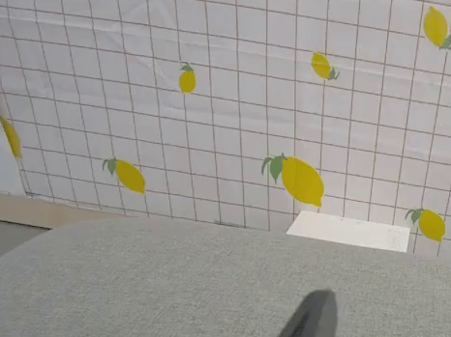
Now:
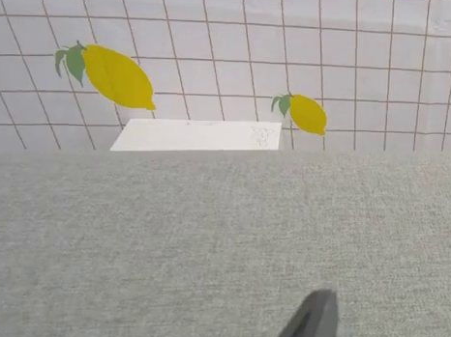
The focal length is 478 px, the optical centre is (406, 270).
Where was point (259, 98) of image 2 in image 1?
[398, 208]
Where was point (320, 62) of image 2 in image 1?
[450, 189]
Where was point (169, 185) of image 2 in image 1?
[398, 270]
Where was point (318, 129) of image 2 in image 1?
[437, 237]
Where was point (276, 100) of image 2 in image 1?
[410, 212]
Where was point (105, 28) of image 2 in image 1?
[304, 147]
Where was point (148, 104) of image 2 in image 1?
[317, 202]
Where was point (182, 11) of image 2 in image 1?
[359, 143]
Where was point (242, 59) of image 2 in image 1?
[393, 180]
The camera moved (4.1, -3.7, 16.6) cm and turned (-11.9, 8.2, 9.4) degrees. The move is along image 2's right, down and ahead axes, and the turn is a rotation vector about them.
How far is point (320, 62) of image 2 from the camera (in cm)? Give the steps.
Same point in image 1: (450, 189)
Lens distortion: small
Corrected for the turn = (450, 189) rotated by (11.9, -8.2, -9.4) degrees = (359, 81)
Parallax in x = 359 - 320 = 39 px
Pixels from centre = 359 - 406 = -47 px
Depth = (focal length × move right - pixels from centre × move ahead) / parallax = (478 × 4.1 - (-47) × 16.6) / 39 = (1959.8 - (-780.2)) / 39 = 2740 / 39 = 70.3 cm
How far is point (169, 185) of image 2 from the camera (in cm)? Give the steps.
Same point in image 1: (398, 270)
Lens distortion: small
Corrected for the turn = (398, 270) rotated by (11.9, -8.2, -9.4) degrees = (320, 176)
Parallax in x = 320 - 169 = 151 px
Pixels from centre = 320 - 406 = -86 px
Depth = (focal length × move right - pixels from centre × move ahead) / parallax = (478 × 4.1 - (-86) × 16.6) / 151 = (1959.8 - (-1427.6)) / 151 = 3387.4 / 151 = 22.4 cm
